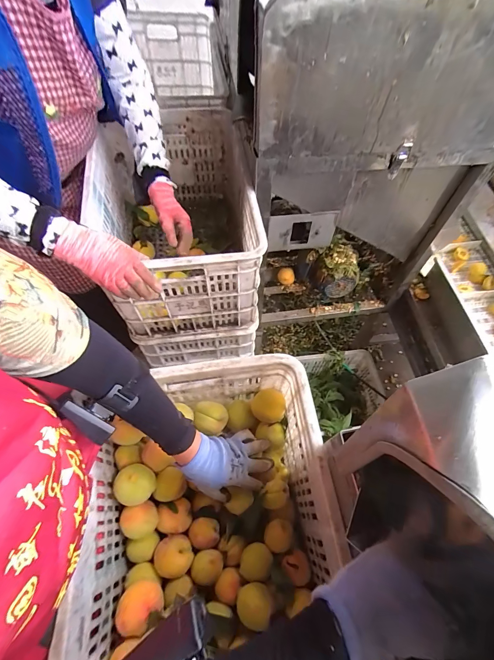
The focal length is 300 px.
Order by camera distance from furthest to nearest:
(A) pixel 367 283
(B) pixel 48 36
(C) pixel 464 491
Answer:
(A) pixel 367 283 > (B) pixel 48 36 > (C) pixel 464 491

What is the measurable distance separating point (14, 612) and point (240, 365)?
350 mm

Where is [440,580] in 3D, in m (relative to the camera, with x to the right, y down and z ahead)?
(0.138, 0.179, 0.178)

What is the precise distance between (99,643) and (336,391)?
1191 mm

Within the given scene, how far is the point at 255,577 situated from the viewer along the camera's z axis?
446 mm

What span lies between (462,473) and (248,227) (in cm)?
66.2

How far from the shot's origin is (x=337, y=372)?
1380 millimetres

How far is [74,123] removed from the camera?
0.641 m

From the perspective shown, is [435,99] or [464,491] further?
[435,99]

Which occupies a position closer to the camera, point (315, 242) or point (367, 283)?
point (315, 242)

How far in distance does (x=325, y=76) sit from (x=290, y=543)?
0.808 m

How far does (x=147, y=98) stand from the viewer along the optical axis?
0.703 meters

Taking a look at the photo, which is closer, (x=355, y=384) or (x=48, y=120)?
(x=48, y=120)

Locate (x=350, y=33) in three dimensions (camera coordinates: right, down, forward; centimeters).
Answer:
(16.9, -45.6, 51.8)

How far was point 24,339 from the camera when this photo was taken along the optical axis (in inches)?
10.26

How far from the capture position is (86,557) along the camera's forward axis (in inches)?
14.03

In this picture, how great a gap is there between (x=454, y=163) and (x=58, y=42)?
0.808 meters

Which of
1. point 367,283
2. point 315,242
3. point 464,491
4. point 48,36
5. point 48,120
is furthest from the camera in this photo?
point 367,283

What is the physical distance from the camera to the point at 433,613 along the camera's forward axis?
0.168m

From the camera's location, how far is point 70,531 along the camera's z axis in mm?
264

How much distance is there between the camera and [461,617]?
0.165 m

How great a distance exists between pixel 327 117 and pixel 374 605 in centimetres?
74.9

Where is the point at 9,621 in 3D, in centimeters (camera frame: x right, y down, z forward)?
(-15.7, 19.5, 18.5)
